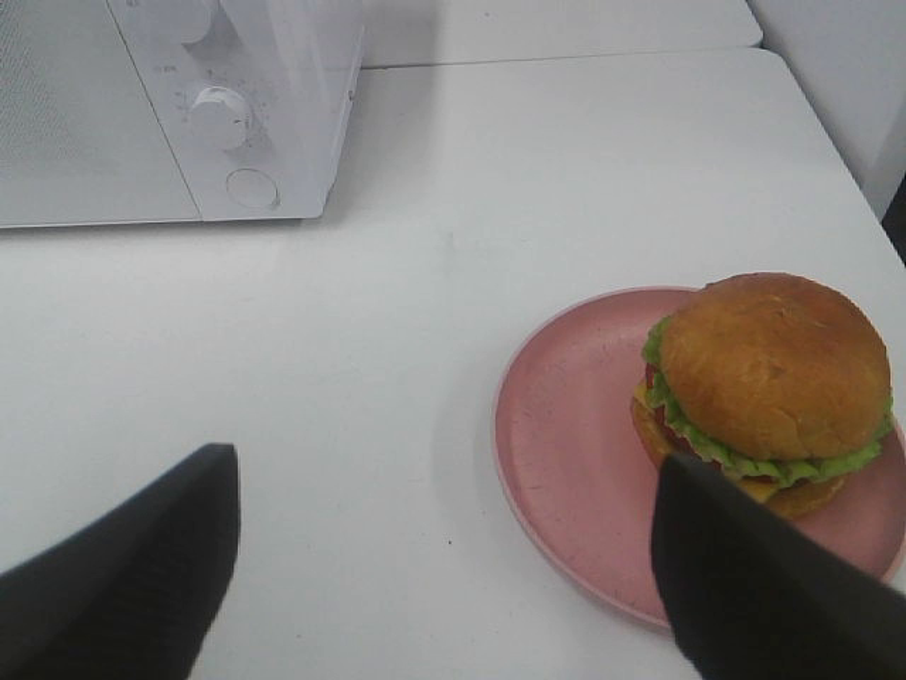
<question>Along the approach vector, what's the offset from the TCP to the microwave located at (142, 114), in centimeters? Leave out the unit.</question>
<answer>38.9</answer>
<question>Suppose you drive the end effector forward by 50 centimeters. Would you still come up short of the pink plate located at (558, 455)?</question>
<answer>no</answer>
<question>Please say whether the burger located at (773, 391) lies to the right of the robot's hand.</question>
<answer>yes</answer>
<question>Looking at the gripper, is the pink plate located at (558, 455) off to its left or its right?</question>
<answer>right</answer>
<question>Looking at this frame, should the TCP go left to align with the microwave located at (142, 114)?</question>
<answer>yes</answer>
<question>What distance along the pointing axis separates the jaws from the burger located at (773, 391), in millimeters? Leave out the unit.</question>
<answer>168</answer>
